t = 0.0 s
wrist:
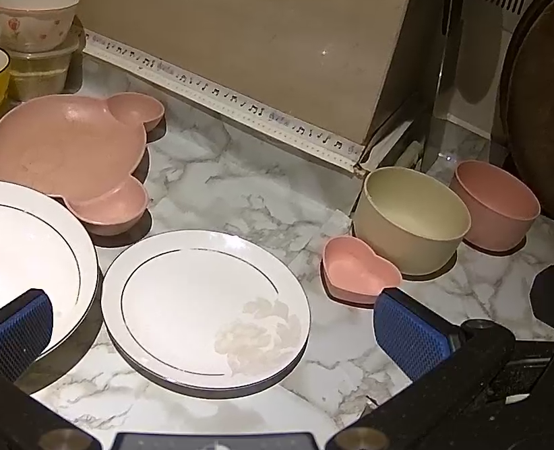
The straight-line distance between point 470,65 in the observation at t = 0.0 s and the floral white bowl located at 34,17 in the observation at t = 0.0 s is 56 centimeters.
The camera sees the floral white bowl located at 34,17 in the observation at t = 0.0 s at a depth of 49 centimeters.
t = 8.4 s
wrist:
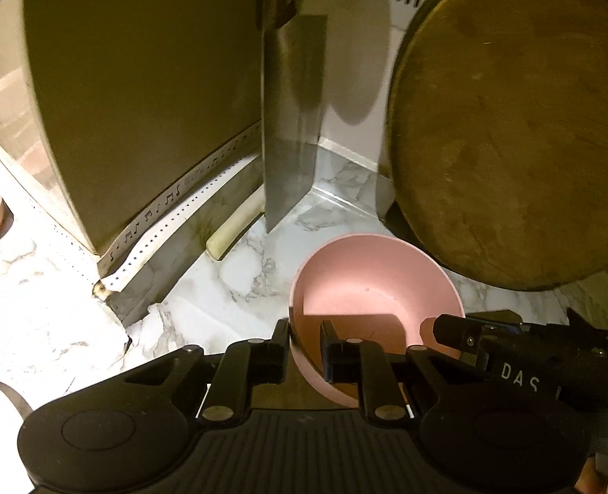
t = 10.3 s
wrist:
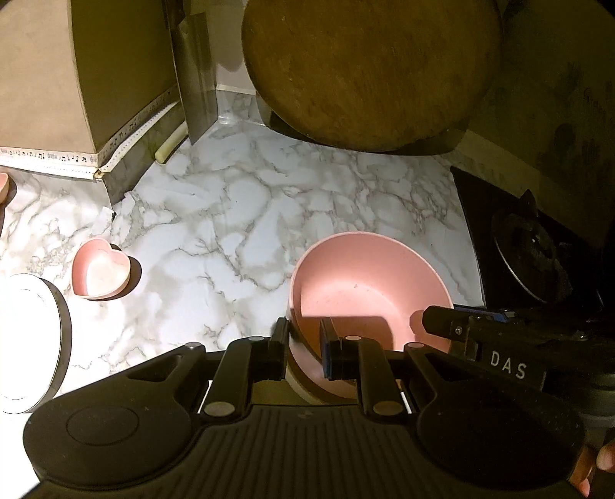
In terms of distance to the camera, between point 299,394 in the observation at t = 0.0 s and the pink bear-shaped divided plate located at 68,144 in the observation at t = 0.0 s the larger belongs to the pink bear-shaped divided plate located at 68,144 in the observation at t = 0.0 s.
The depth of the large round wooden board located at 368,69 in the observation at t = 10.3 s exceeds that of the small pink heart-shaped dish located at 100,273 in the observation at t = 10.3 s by 8 centimeters.
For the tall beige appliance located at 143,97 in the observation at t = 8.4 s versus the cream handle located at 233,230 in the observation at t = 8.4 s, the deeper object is the cream handle.
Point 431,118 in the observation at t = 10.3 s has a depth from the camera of 41 centimeters.
